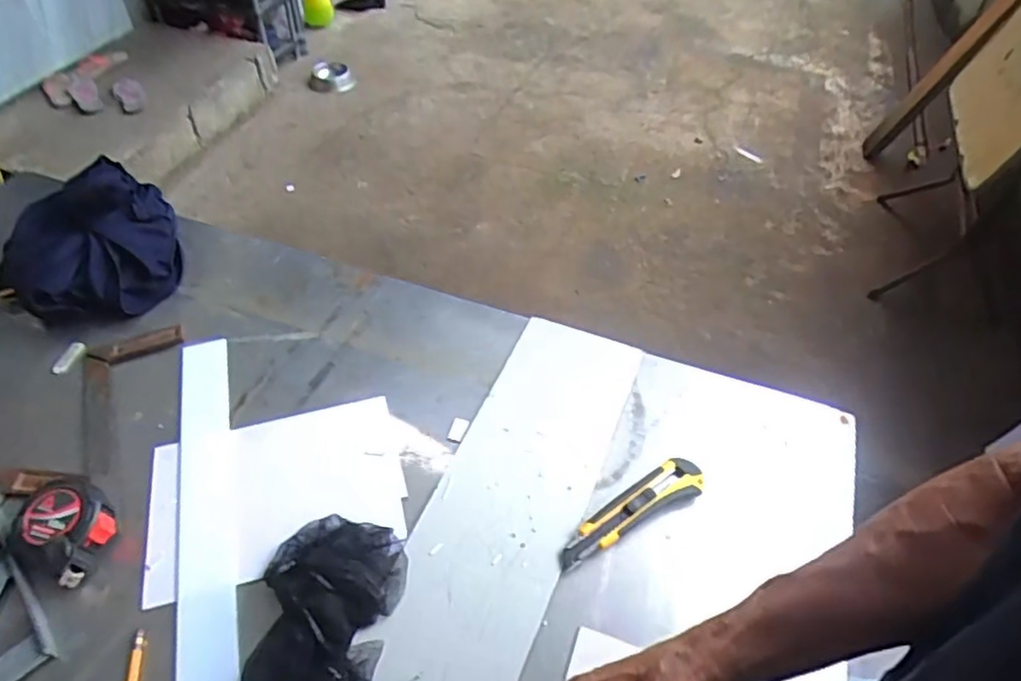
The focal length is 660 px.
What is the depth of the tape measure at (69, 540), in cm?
61.3
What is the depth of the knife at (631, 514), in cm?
62.4
